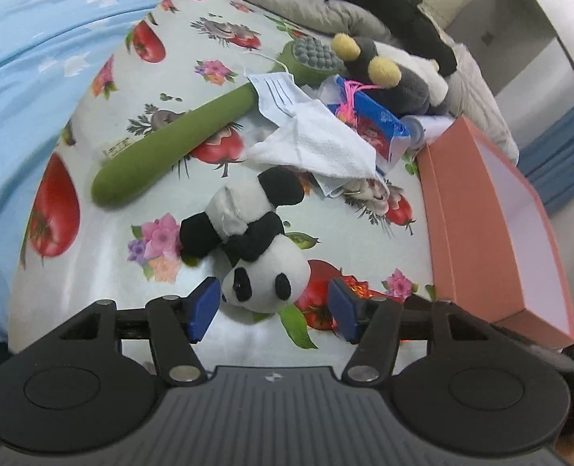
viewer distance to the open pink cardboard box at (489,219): 30.7 cm
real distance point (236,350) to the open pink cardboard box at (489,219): 31.6 cm
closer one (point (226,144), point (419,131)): point (226,144)
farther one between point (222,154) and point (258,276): point (222,154)
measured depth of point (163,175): 25.2 cm
